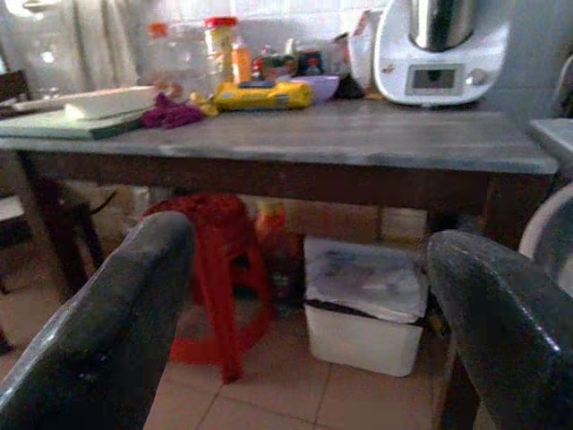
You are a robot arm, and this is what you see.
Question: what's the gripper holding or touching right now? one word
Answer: Nothing

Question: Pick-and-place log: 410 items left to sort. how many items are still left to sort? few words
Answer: 410 items left

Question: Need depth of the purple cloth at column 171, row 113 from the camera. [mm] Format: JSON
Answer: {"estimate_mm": 817}

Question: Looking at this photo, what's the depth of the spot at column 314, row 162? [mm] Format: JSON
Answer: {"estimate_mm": 588}

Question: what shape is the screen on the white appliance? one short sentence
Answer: It's rectangular.

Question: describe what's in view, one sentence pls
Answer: A cluttered table with a white kitchen appliance, a yellow packet and assorted containers on top, and a red stool and a white bin underneath, seen between two dark gripper fingers.

